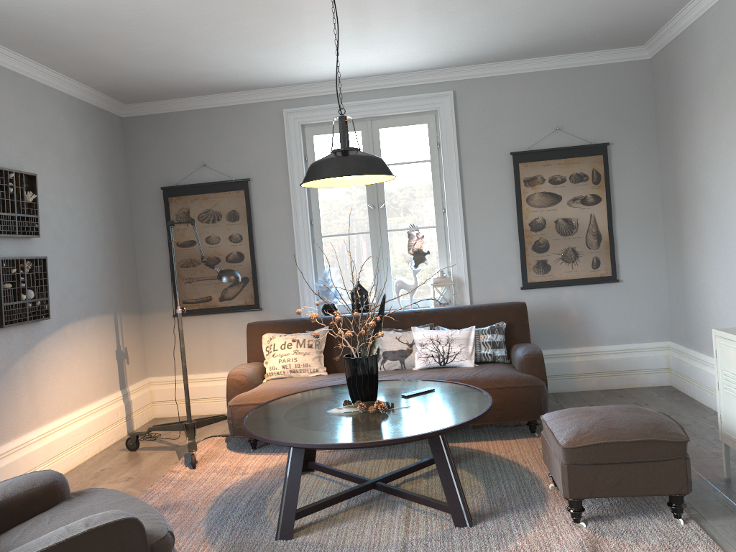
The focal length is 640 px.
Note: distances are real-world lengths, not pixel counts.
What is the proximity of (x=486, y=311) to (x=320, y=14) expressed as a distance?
2370 millimetres

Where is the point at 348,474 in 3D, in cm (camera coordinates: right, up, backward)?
(-11, -111, -350)

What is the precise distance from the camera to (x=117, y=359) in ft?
16.9

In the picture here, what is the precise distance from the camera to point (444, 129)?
5.31 m

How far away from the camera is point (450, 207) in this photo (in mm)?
5327

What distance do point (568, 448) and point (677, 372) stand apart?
2.77 metres

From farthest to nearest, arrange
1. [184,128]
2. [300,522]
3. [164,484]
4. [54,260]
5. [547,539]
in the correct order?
1. [184,128]
2. [54,260]
3. [164,484]
4. [300,522]
5. [547,539]

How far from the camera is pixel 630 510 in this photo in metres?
2.92

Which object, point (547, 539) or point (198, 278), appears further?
point (198, 278)

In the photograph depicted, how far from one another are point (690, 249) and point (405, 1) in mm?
2740

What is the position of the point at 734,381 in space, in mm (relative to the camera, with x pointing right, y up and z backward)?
(1727, -515, -3000)

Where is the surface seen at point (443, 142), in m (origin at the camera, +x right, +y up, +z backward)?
(0.63, 1.08, -5.31)

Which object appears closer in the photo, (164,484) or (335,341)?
(164,484)

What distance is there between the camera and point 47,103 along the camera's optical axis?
4.46 meters

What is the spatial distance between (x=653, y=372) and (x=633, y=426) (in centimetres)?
268

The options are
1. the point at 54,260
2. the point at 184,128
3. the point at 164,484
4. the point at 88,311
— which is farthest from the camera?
the point at 184,128

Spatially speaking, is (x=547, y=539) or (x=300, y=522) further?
(x=300, y=522)

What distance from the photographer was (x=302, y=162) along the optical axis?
5.43 metres

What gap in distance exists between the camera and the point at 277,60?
15.2 feet

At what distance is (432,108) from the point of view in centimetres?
531

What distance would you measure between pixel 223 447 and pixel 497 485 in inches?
77.2

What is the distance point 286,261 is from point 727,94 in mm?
3457

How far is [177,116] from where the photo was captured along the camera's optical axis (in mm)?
5527
